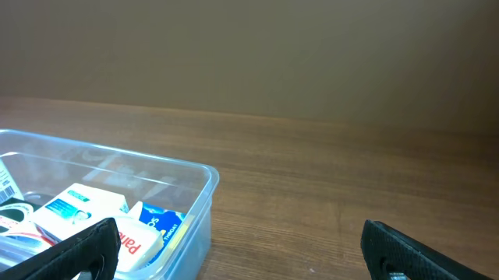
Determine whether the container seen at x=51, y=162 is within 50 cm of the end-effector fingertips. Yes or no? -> yes
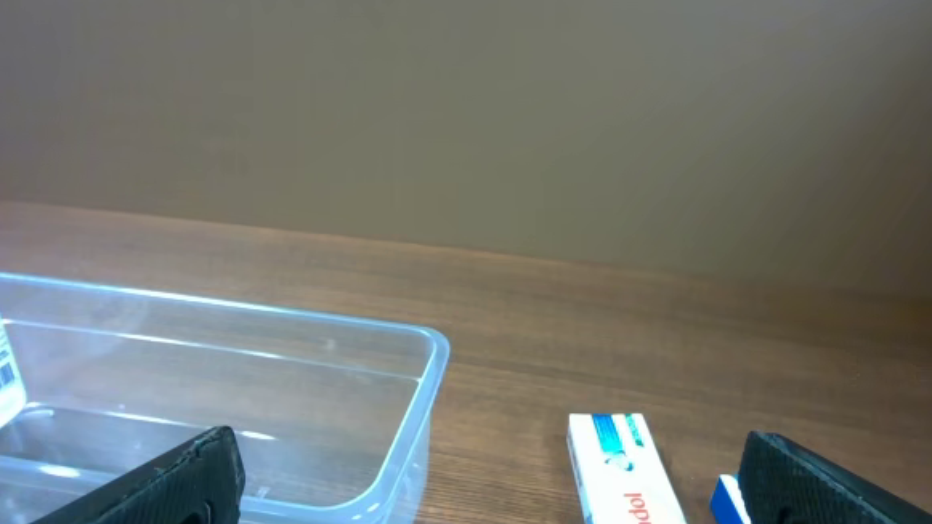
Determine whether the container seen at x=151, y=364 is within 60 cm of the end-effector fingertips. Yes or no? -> yes
